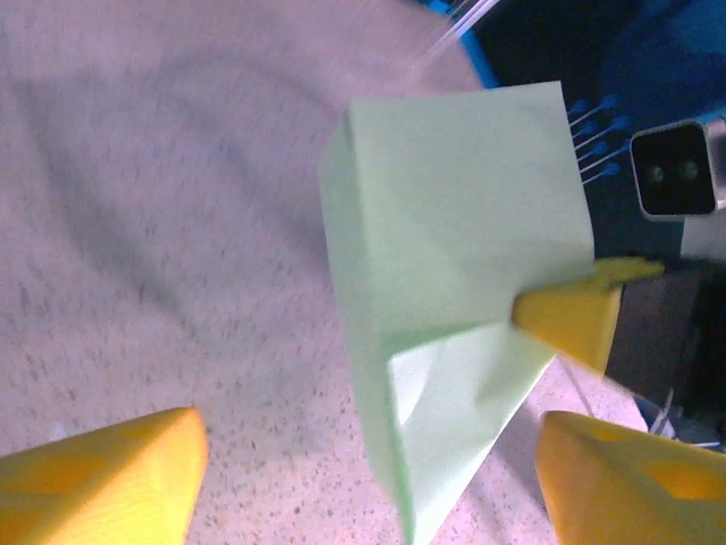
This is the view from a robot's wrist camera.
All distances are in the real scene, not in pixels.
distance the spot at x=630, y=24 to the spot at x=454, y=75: 25.8 centimetres.
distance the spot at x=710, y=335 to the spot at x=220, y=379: 24.8 centimetres.
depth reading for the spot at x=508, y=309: 18.5 centimetres.
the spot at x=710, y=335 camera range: 17.4 centimetres.
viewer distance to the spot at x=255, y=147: 35.7 centimetres.
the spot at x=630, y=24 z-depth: 62.8 centimetres.
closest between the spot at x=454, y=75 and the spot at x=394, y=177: The spot at x=394, y=177.
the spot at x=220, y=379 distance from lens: 26.9 centimetres.
